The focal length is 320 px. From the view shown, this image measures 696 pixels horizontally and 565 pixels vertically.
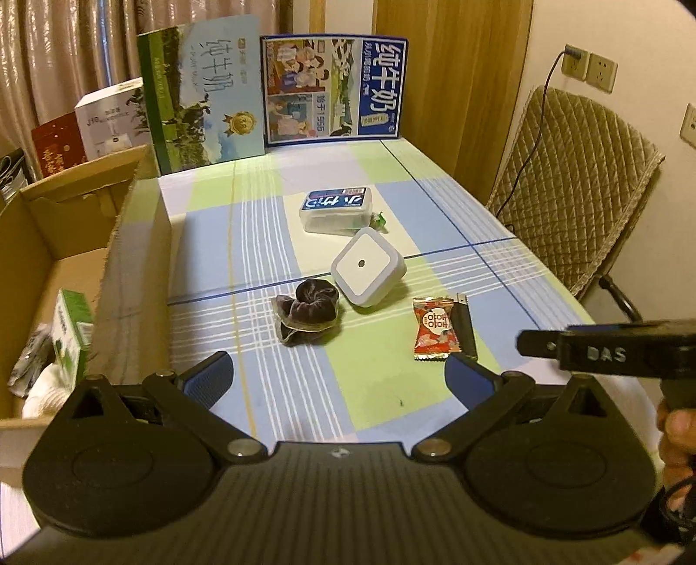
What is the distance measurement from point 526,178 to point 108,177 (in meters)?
0.948

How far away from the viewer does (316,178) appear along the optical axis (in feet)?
1.668

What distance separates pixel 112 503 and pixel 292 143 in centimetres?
64.9

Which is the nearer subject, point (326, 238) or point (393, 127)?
point (326, 238)

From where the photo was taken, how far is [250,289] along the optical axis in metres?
0.335

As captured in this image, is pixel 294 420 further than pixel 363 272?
No

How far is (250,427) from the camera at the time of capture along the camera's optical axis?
0.747 feet

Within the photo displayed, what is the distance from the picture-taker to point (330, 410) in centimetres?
24.3

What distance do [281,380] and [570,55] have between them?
3.215 ft

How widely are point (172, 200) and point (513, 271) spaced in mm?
506

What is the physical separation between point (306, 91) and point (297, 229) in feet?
1.038

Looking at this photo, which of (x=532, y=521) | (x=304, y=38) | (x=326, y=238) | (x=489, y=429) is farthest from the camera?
(x=304, y=38)

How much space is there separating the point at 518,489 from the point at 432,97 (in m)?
0.854

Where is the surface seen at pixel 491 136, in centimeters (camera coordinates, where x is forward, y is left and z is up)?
(86.6, -47.4, 43.4)

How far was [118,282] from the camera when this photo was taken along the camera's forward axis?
0.583 feet

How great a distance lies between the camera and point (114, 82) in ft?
3.079

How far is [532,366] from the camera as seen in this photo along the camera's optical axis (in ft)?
0.885

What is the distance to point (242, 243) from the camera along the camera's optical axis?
387 millimetres

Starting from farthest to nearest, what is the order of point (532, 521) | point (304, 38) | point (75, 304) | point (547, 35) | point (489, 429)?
point (547, 35), point (304, 38), point (75, 304), point (489, 429), point (532, 521)

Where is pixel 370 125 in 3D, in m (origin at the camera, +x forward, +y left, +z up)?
(0.618, -0.064, 0.310)

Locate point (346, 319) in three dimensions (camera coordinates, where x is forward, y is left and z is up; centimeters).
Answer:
(31.2, -0.7, -4.2)

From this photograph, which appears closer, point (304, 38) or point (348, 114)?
point (304, 38)

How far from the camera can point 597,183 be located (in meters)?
0.566
